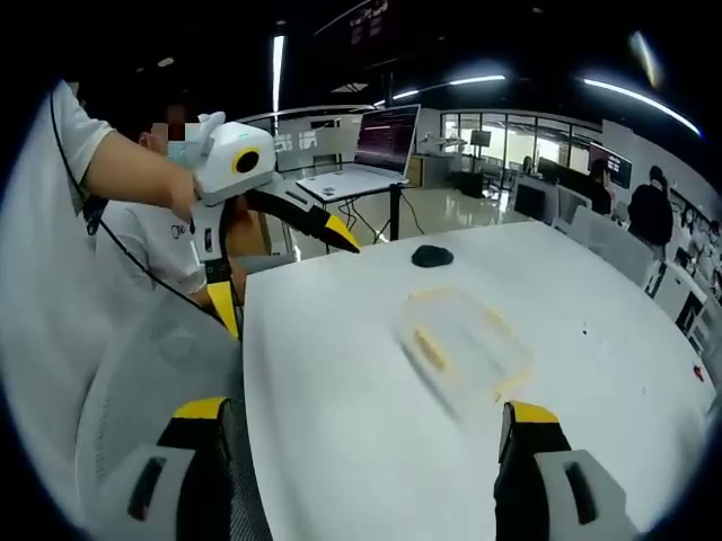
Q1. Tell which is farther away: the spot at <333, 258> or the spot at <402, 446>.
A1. spot at <333, 258>

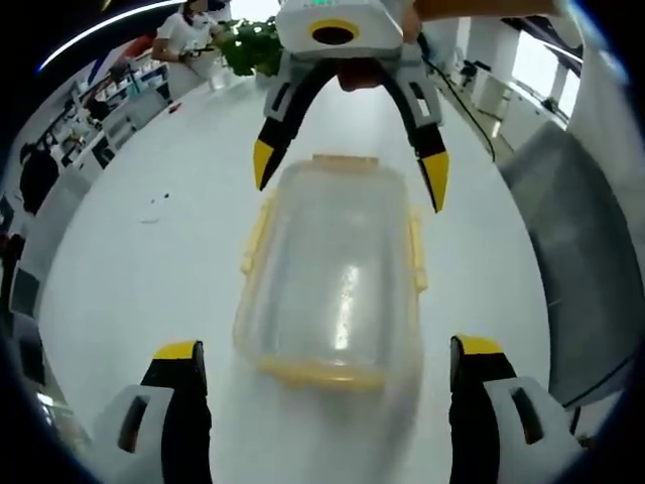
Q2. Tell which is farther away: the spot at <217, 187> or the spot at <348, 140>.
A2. spot at <348, 140>

